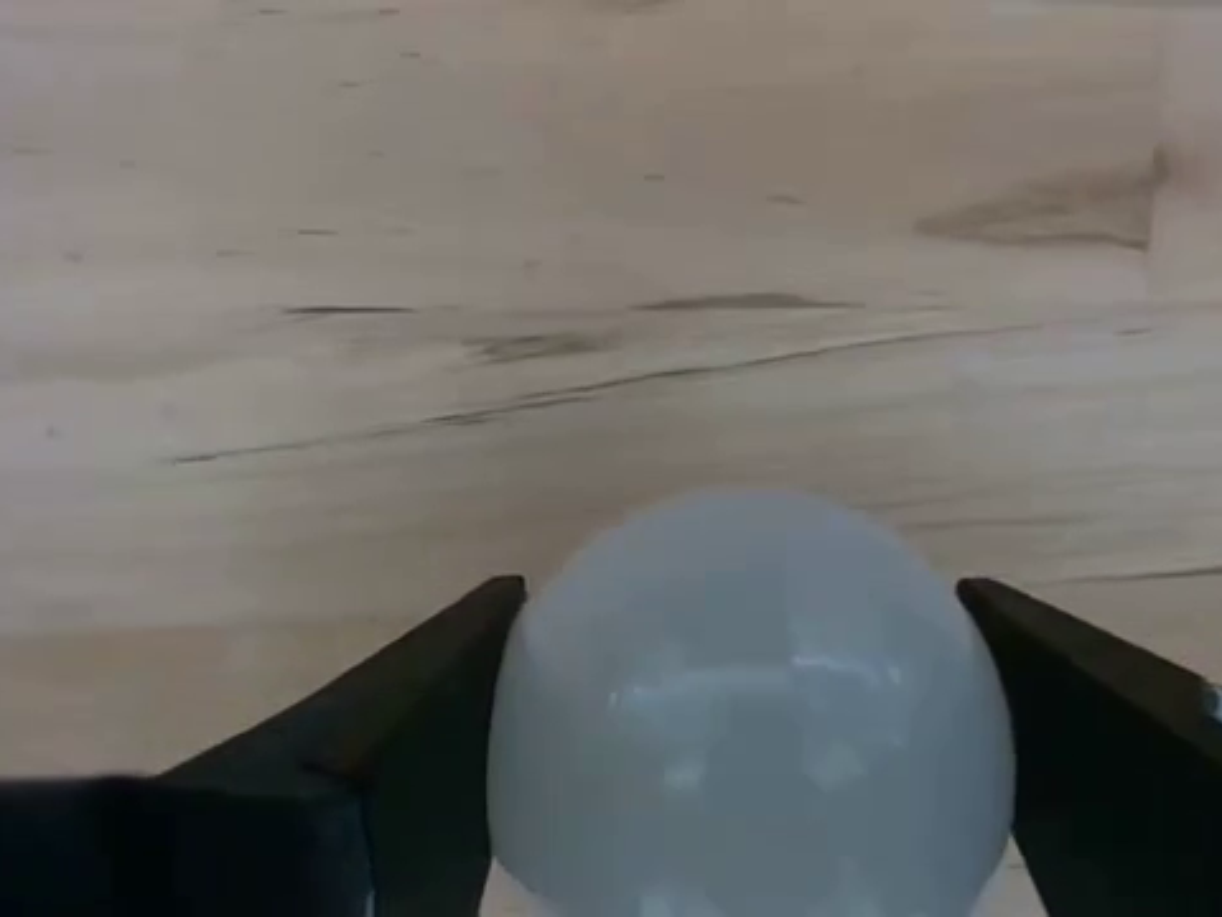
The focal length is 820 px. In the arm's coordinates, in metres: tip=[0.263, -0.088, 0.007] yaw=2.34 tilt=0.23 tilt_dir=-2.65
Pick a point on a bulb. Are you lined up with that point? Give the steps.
Bulb: pixel (747, 689)
Going straight down, the gripper lands at: (748, 601)
Error right in the picture ~ -0.006 m
Error up in the picture ~ 0.001 m
Picture right, in the arm's axes = (cos(yaw), sin(yaw)) = (cos(2.34), sin(2.34)) = (-0.696, 0.718)
Picture up, in the arm's axes = (-sin(yaw), cos(yaw)) = (-0.718, -0.696)
Move = error right * picture right + error up * picture up = -0.006 * (-0.696, 0.718) + 0.001 * (-0.718, -0.696) = (0.003, -0.005) m
Target = tip + move = (0.263, -0.088) + (0.003, -0.005) = (0.266, -0.093) m
Length of the move = sqrt(0.003**2 + (-0.005)**2) = 0.006 m
Lined up (within 0.02 m)? 0.006 < 0.02, so yes
